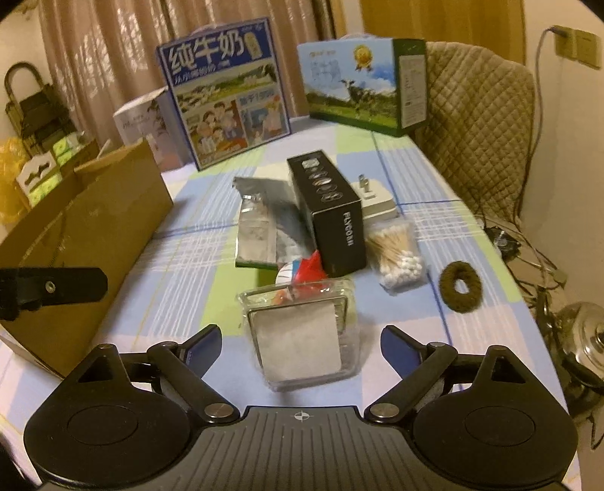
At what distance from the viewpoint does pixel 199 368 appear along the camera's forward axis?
0.101 meters

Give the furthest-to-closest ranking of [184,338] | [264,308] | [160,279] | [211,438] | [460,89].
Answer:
1. [460,89]
2. [160,279]
3. [184,338]
4. [264,308]
5. [211,438]

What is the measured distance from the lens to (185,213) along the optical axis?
0.424 meters

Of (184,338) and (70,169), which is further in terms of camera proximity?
(70,169)

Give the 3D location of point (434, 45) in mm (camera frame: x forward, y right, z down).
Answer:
(485, 327, -529)

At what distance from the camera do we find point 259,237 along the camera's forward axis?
0.279m

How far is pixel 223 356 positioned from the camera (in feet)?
0.753

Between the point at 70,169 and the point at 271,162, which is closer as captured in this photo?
the point at 271,162

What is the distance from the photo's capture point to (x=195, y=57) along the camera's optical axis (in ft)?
1.286

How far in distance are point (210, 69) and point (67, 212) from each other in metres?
0.371

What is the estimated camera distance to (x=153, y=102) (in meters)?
0.457

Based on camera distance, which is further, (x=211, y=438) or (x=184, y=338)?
(x=184, y=338)

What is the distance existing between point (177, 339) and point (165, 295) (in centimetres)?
7.0

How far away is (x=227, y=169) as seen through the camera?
1.681 feet

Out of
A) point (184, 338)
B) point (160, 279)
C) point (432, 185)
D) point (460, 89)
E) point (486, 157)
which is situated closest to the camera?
point (184, 338)

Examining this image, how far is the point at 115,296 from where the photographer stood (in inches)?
12.14

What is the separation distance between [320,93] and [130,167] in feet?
1.505

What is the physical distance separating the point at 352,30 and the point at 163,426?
3.212 ft

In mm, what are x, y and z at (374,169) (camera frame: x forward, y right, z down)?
(418, 114, -143)

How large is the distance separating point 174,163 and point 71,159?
93.5 cm

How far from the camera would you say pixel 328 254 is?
253 mm

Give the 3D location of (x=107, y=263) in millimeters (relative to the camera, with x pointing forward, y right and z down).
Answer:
(296, -245, 3)

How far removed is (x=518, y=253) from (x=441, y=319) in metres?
0.644
